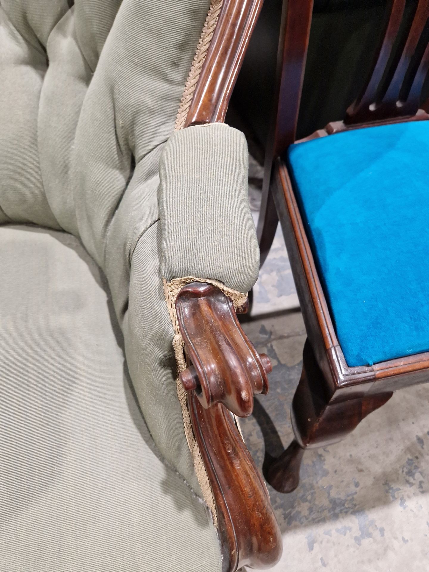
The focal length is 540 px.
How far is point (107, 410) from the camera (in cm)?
83.3
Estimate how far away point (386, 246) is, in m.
0.930
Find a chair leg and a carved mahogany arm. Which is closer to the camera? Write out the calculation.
Chair leg: pixel (316, 421), depth ≈ 95.4 cm
Carved mahogany arm: pixel (219, 350), depth ≈ 59.8 cm
Depths: 59.8 < 95.4
Closer to the camera: carved mahogany arm
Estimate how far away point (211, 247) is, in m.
0.658
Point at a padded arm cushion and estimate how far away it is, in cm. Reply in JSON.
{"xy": [207, 207], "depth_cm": 68.3}
